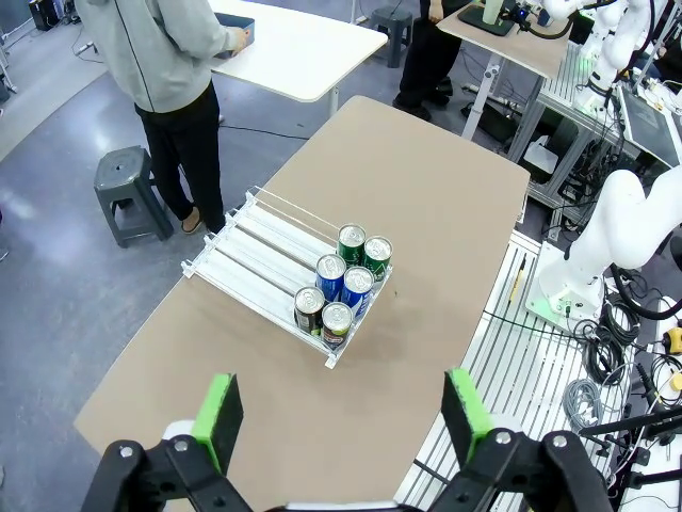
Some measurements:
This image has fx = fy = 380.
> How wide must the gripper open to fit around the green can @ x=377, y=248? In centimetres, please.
4.6 centimetres
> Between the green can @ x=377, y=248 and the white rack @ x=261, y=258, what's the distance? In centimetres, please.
27.1 centimetres
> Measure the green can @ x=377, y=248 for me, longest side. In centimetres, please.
7.6 centimetres
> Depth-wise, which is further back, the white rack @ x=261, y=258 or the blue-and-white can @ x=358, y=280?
the white rack
